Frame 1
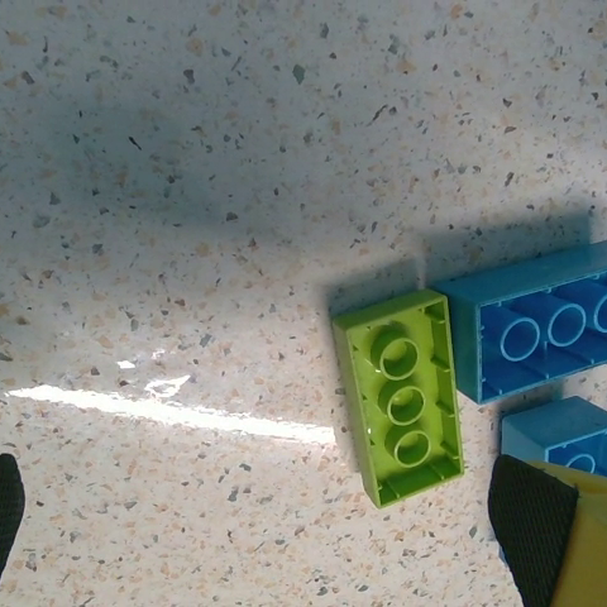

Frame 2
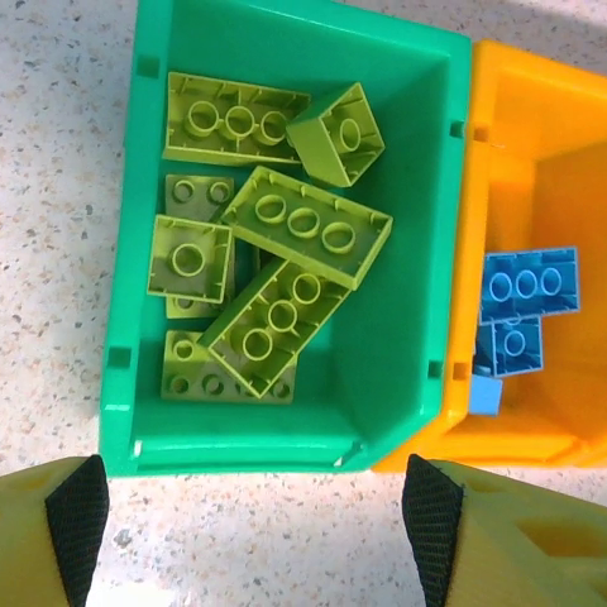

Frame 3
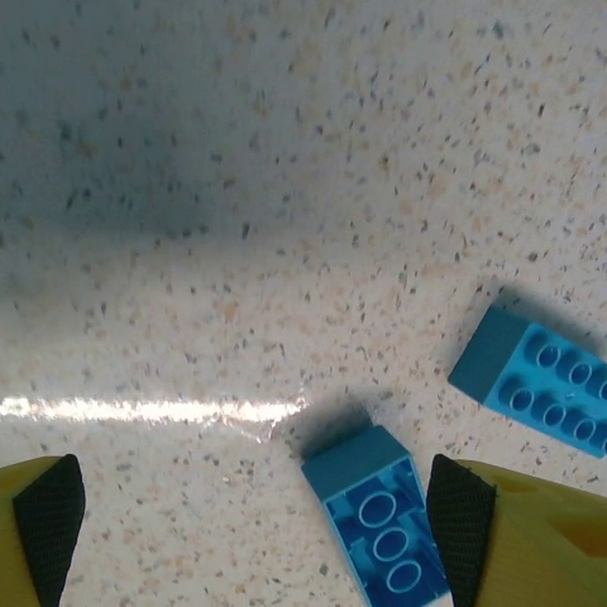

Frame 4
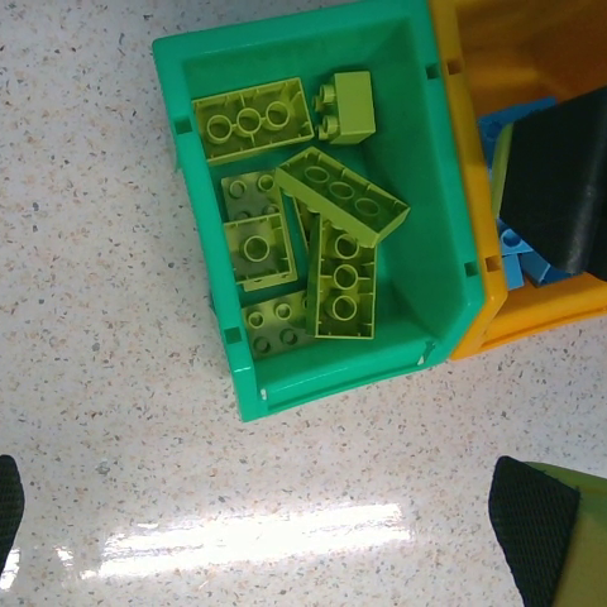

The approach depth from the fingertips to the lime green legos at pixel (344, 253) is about 177 mm.
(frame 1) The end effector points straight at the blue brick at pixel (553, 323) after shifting 89 mm right and 1 mm up.
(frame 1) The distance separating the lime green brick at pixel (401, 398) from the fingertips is 75 mm.
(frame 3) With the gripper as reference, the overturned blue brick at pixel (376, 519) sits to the right.
